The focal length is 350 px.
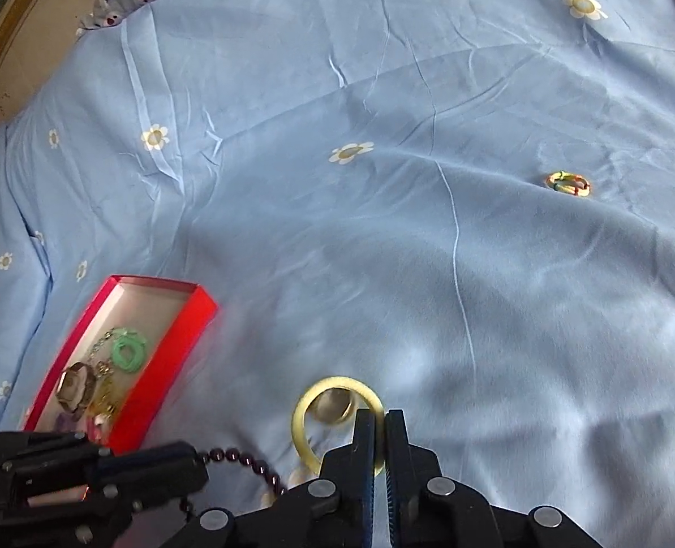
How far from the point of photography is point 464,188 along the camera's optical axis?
0.708 ft

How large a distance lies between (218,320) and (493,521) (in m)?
0.240

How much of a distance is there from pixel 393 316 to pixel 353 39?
14.34 inches

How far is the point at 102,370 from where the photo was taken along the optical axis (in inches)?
11.10

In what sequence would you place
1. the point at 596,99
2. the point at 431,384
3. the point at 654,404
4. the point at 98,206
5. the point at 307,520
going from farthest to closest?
the point at 98,206
the point at 596,99
the point at 431,384
the point at 654,404
the point at 307,520

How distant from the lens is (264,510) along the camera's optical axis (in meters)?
0.066

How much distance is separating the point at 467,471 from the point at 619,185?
20.7cm

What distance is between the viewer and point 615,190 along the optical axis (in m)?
0.171

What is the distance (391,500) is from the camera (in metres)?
0.071

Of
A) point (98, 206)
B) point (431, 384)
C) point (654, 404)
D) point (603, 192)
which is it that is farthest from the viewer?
point (98, 206)

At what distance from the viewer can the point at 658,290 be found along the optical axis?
11.2cm

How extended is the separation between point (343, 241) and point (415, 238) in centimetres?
4.8

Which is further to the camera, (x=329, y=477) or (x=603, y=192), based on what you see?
(x=603, y=192)

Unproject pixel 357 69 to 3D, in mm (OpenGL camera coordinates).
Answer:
(17, 247, -365)

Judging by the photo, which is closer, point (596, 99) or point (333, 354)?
point (333, 354)

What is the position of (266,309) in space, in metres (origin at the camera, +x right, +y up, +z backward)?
(-0.049, -0.023, -0.236)

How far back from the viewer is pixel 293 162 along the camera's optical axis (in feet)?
1.228

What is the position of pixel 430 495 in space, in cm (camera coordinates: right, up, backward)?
(2.1, -5.2, -6.7)

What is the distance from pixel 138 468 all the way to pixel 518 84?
0.414m

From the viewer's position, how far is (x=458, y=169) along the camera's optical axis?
0.759 feet

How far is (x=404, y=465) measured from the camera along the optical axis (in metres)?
0.082

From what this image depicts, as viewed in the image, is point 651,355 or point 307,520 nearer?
point 307,520

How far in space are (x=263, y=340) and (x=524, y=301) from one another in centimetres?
15.4
